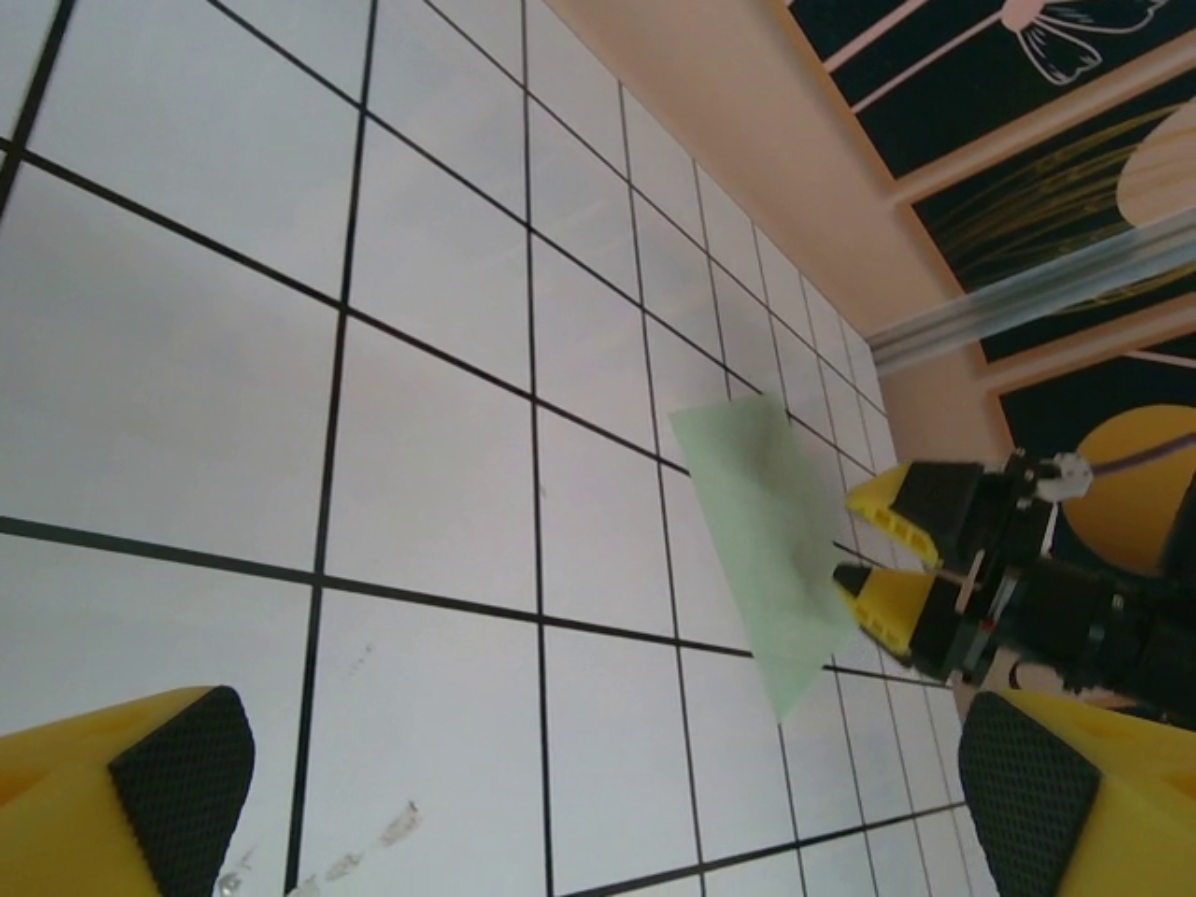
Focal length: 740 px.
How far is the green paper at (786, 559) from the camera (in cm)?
50.2
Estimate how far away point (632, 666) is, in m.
0.34
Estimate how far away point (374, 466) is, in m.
0.26
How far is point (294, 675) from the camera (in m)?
0.21
